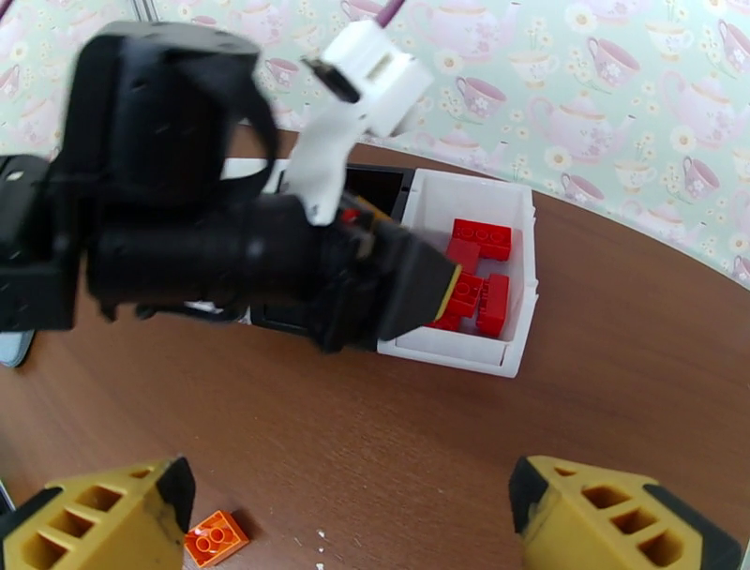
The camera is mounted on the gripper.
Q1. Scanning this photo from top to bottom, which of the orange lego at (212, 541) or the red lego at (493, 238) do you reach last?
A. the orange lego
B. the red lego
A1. A. the orange lego

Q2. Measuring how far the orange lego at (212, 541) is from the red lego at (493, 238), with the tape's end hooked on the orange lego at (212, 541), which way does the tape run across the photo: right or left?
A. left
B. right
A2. B. right

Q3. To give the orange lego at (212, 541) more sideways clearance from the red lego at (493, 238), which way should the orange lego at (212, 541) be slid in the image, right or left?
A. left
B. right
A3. A. left

